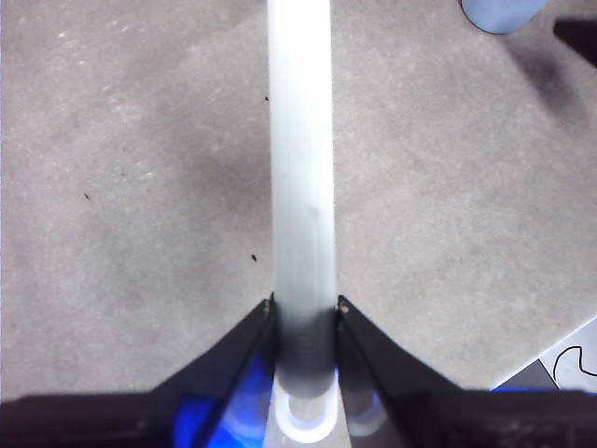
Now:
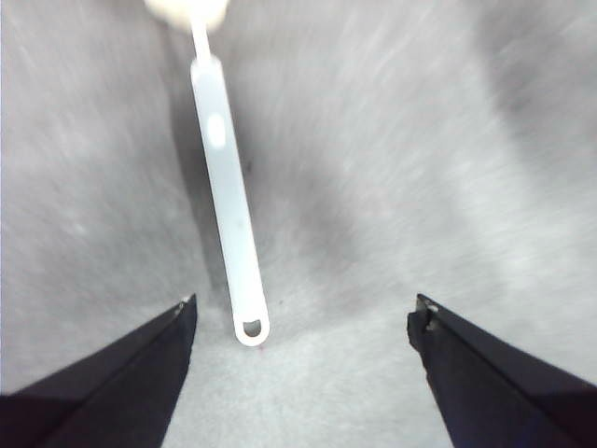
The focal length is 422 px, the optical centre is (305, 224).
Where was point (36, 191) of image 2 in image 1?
[108, 154]
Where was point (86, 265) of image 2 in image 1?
[159, 200]
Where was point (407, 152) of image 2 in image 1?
[401, 47]
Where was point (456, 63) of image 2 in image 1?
out of view
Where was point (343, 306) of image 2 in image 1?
[372, 189]
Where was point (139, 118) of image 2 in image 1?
[169, 79]
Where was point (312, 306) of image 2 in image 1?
[344, 194]
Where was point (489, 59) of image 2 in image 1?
out of view
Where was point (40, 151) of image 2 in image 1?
[103, 124]
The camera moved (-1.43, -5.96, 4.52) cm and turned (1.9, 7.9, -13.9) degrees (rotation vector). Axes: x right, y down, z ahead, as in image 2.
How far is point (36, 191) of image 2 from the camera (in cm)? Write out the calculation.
Same point in image 1: (108, 154)
Lens distortion: small
With the camera's turn undone = (108, 154) rotated by (-1.9, -7.9, 13.9) degrees = (57, 108)
Disparity in y = 108 − 191 = -83 px
Pixels from centre = 108 − 224 = -116 px
Depth = (focal length × move down − pixels from centre × move ahead) ÷ disparity = (422 × (-5.96) − (-116) × 4.52) ÷ (-83) = (-2515.12 − (-524.32)) ÷ (-83) = -1990.8 ÷ (-83) = 24.0 cm
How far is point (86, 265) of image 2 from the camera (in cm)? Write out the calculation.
Same point in image 1: (159, 200)
Lens distortion: small
With the camera's turn undone = (159, 200) rotated by (-1.9, -7.9, 13.9) degrees = (100, 169)
Disparity in y = 169 − 265 = -96 px
Pixels from centre = 169 − 224 = -55 px
Depth = (focal length × move down − pixels from centre × move ahead) ÷ disparity = (422 × (-5.96) − (-55) × 4.52) ÷ (-96) = (-2515.12 − (-248.6)) ÷ (-96) = -2266.52 ÷ (-96) = 23.6 cm
